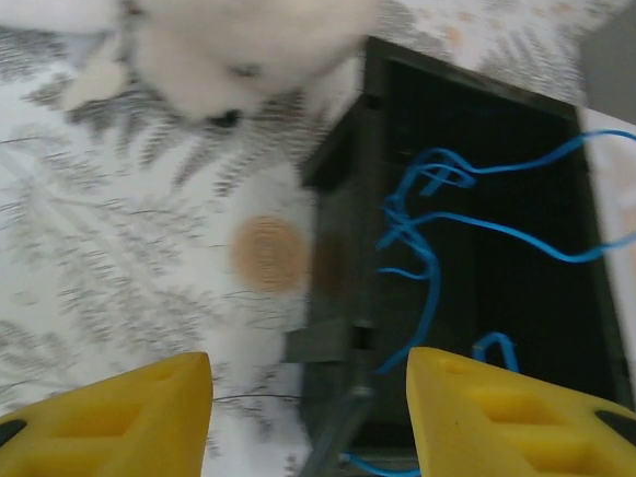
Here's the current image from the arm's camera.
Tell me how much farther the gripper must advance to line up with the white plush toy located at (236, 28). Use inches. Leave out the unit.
4.2
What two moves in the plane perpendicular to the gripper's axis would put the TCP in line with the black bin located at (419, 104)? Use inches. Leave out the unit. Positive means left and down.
-2.1, -1.2
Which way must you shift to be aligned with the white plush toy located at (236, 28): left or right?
left
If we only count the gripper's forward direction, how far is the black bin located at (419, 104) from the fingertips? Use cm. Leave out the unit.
13.5
